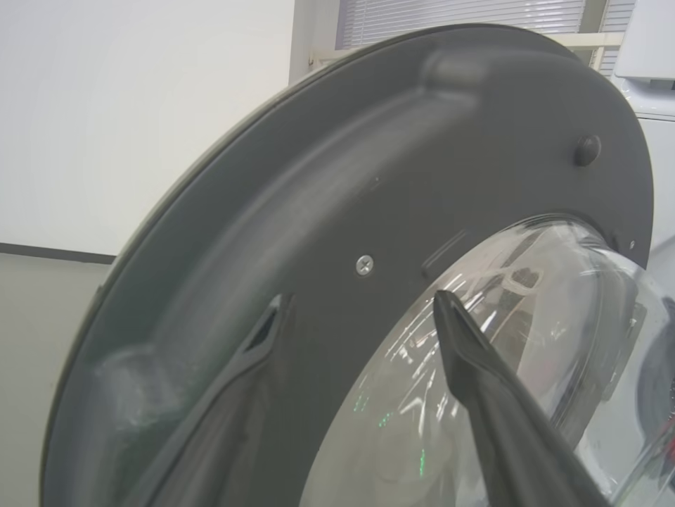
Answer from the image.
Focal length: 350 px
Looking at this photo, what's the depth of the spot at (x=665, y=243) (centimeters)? Approximately 30.6 centimeters
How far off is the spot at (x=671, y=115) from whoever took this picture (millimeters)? Approximately 282 millimeters
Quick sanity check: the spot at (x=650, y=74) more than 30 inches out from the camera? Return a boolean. False
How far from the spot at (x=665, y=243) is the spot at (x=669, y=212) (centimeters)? Approximately 3.5 centimeters
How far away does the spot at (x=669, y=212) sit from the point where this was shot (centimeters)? Approximately 29.3 centimeters
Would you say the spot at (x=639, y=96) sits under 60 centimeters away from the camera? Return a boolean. True
